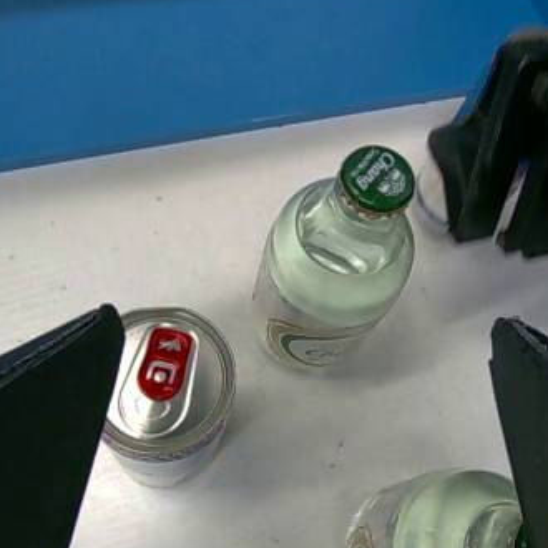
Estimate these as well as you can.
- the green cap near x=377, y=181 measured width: 26 mm
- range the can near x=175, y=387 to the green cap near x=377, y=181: 99 mm
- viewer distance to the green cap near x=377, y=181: 228 mm
